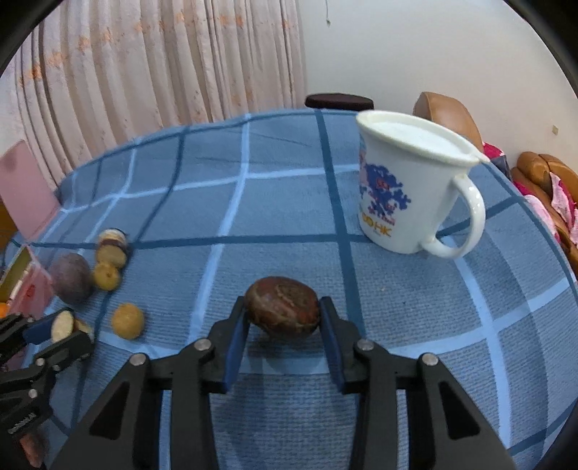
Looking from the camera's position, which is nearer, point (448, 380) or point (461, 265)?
point (448, 380)

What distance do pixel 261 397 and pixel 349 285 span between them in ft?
0.311

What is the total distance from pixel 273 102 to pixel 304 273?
2.061 m

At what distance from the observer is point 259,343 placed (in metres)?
0.126

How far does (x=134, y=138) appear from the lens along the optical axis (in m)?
0.910

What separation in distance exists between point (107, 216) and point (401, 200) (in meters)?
0.349

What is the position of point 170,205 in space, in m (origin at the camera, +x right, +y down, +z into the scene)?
(-0.135, -0.050, 0.240)

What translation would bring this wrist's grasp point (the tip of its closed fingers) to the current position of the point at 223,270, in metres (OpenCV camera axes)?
(-0.046, -0.019, 0.036)

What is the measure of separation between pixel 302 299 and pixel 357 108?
191.9cm

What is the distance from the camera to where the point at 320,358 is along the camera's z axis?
11.7cm

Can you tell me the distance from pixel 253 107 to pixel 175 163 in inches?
64.12

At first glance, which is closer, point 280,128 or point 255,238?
point 255,238

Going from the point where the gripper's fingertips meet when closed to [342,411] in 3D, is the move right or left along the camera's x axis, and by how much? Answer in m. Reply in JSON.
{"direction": "right", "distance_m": 0.031}

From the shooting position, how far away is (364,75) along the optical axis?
63.79 inches

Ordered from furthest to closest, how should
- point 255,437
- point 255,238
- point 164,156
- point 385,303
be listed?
1. point 164,156
2. point 255,238
3. point 385,303
4. point 255,437

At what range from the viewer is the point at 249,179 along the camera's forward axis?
251 millimetres

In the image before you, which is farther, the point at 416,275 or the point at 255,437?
the point at 416,275

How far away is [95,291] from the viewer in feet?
0.519

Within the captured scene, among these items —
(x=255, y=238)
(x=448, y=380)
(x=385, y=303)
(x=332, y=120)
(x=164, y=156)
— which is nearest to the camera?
(x=448, y=380)

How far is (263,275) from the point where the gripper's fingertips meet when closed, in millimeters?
38

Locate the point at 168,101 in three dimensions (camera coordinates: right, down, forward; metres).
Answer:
(-0.666, -0.859, 0.961)

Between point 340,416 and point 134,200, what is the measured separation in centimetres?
33.6

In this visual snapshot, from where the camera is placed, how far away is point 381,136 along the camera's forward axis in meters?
0.110

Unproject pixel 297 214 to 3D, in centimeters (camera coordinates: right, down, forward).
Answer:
(1.4, -3.1, 20.6)

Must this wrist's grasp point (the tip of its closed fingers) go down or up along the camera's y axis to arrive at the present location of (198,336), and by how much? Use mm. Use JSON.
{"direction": "down", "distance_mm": 21}

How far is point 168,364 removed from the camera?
6.9cm

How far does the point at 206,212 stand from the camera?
22.1cm
